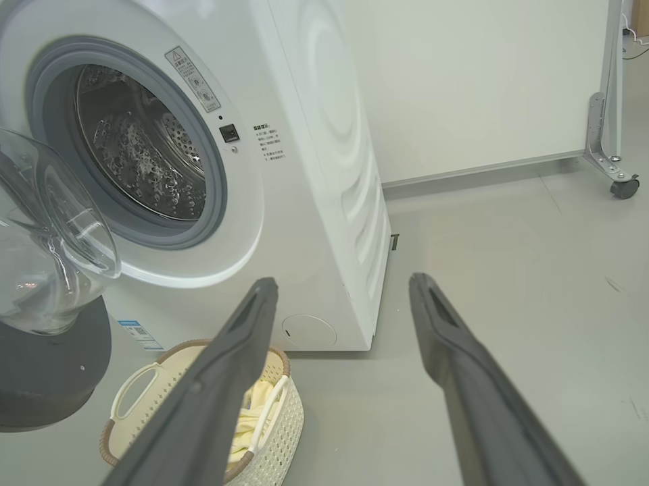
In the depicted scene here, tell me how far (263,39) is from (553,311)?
662mm

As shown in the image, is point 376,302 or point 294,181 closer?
point 294,181

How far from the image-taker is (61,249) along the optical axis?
1.347 ft

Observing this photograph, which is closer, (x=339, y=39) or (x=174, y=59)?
(x=174, y=59)

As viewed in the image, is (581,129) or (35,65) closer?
(35,65)

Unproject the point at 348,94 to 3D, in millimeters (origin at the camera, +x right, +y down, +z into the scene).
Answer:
(46, -283, 638)

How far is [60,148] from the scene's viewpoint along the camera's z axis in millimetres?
557

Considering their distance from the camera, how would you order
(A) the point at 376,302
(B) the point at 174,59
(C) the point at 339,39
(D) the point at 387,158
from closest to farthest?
(B) the point at 174,59, (C) the point at 339,39, (A) the point at 376,302, (D) the point at 387,158

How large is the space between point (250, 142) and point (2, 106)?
40.9cm

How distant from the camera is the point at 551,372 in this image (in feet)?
1.71

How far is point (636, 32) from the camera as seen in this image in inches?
82.11

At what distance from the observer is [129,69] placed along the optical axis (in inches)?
16.95

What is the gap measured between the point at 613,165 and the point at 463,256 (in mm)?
490

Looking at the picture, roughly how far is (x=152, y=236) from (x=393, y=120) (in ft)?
2.40

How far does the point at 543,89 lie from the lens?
866mm

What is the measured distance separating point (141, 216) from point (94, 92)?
8.63 inches

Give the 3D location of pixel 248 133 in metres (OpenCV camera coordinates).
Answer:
(-0.095, -0.137, 0.428)

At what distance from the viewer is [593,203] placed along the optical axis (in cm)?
83.2

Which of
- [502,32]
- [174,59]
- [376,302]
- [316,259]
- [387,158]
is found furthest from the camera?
[387,158]

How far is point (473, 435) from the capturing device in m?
0.06

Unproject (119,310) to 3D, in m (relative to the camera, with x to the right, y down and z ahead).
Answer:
(-0.450, 0.150, 0.761)

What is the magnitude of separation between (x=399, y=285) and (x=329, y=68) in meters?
0.50

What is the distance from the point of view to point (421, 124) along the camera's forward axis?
0.99 meters
